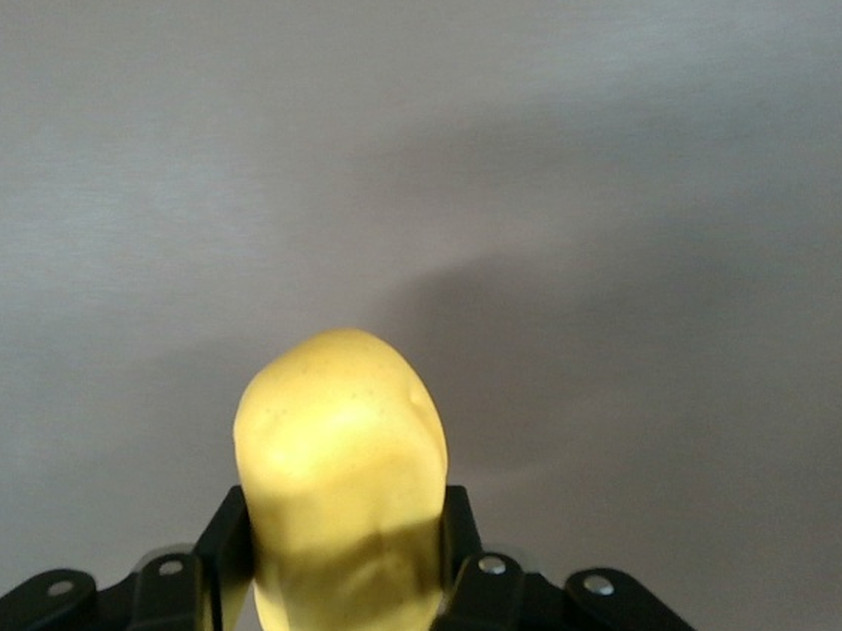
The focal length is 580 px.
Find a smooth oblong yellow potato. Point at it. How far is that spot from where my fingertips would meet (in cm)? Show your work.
Where the fingertips would meet: pixel (348, 540), depth ≈ 16.4 cm
Smooth oblong yellow potato: pixel (338, 431), depth ≈ 13.2 cm
Forward = object depth − fingertip depth = 13.2 − 16.4 = -3.2 cm
Right of the fingertips ≈ 0.0 cm
Down from the fingertips ≈ -3.7 cm
Distance = √(forward² + right² + down²) = √((-3.2)² + 0.0² + (-3.7)²) = 4.9 cm
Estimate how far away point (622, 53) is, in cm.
21.5
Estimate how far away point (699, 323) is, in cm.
23.5
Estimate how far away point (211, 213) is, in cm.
22.7
